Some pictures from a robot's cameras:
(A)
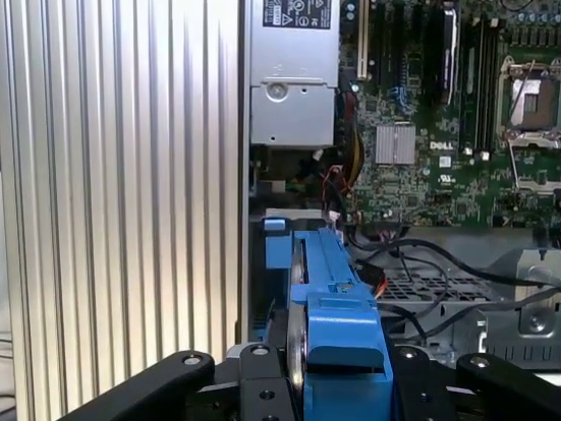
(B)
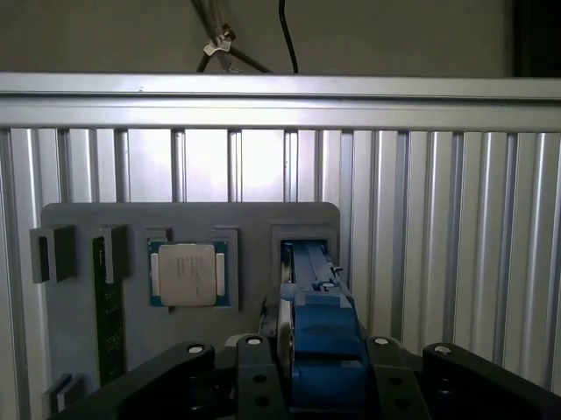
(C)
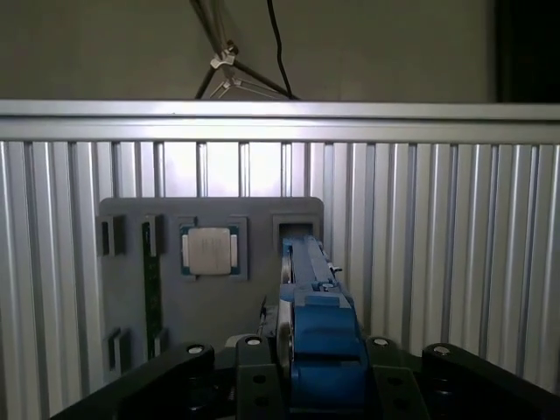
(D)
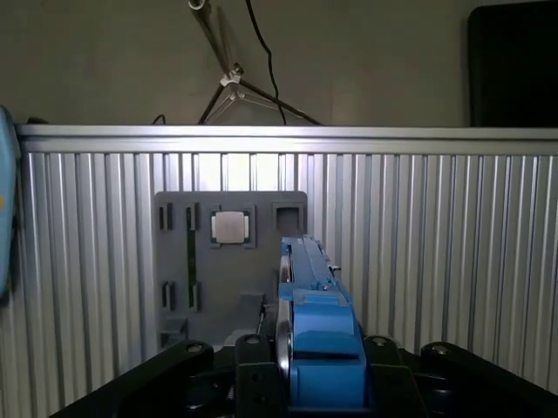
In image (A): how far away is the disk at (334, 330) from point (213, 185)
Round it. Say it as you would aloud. Forty centimetres.
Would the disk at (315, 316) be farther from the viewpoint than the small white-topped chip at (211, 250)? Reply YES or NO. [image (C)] NO.
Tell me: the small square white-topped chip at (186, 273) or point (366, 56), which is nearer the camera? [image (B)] The small square white-topped chip at (186, 273).
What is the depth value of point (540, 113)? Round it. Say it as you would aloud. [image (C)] Thirty-two centimetres.
